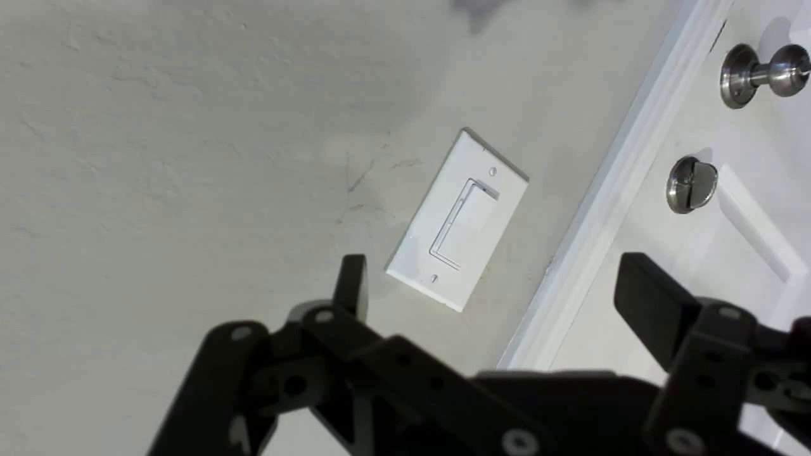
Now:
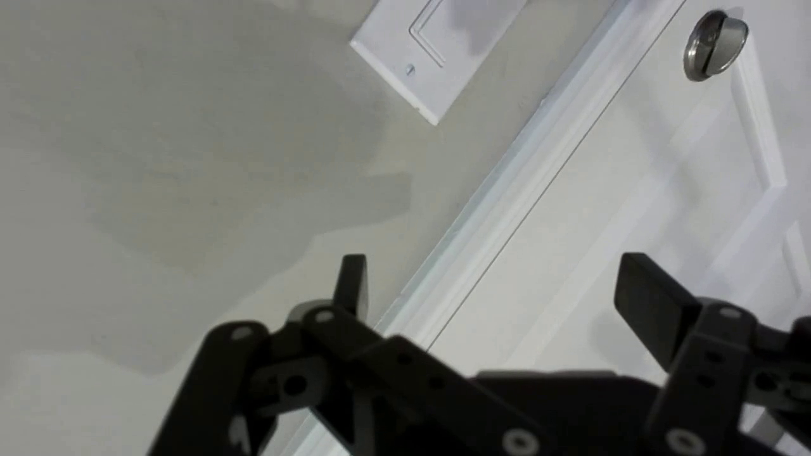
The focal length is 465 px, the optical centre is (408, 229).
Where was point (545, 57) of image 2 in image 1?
[543, 236]
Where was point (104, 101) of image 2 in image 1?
hidden
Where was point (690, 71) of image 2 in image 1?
[675, 207]
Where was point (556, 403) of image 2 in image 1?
on the gripper
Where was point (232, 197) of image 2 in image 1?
hidden
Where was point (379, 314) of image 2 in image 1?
out of view
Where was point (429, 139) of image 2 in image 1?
[458, 322]
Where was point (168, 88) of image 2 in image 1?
hidden
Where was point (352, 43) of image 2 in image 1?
[388, 271]
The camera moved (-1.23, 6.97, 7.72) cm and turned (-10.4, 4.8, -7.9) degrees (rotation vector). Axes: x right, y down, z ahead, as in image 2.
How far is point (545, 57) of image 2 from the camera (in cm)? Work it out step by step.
Same point in image 1: (543, 236)
Lens distortion: small
With the camera's turn undone = (543, 236) rotated by (10.4, -4.8, 7.9) degrees = (506, 168)
Shift in y = 168 - 57 = 111 px
Pixels from centre = 168 - 229 = -61 px
Depth = (focal length * move down - pixels from centre * move ahead) / shift = (465 * 6.97 - (-61) * 7.72) / 111 = (3241.05 - (-470.92)) / 111 = 3711.97 / 111 = 33.4 cm
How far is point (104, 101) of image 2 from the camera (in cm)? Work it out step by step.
Same point in image 1: hidden, so can't triangulate
Depth ≈ 21.7 cm
